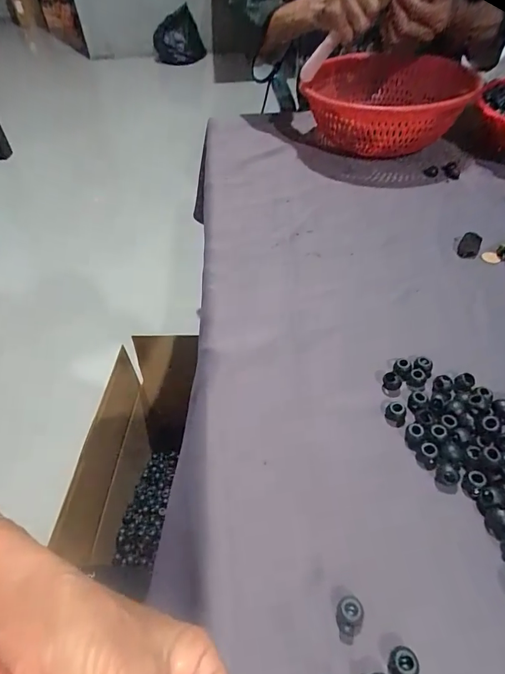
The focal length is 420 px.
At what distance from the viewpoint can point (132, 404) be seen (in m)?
0.729

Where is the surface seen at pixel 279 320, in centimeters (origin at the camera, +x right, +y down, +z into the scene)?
(2.8, -1.7, 43.1)

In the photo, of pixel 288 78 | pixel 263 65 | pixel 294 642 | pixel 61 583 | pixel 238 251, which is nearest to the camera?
pixel 61 583

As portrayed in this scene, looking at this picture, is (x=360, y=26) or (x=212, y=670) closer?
(x=212, y=670)

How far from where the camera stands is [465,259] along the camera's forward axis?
0.486 m

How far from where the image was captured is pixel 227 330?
42.6 centimetres

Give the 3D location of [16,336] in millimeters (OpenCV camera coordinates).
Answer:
(-612, -1, 1095)

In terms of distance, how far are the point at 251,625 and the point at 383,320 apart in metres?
0.285

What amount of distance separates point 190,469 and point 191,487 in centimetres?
1.6

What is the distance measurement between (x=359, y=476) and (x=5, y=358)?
1.047 m

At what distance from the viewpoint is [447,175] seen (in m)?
0.606

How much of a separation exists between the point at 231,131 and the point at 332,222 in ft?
1.146

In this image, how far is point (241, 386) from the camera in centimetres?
38.4

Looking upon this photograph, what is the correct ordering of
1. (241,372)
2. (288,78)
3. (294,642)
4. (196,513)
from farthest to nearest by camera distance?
(288,78) > (241,372) > (196,513) > (294,642)

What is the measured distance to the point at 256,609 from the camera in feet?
0.871

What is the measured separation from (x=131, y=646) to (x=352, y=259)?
420 mm

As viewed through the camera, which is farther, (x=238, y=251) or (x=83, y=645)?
(x=238, y=251)

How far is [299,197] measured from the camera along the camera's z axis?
586mm

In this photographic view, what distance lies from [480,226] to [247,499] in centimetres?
44.1

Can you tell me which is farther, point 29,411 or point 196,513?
point 29,411

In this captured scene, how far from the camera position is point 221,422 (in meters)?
0.364

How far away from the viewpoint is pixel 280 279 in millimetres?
476

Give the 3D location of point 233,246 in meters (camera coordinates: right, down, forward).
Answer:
(-0.023, -0.113, 0.528)
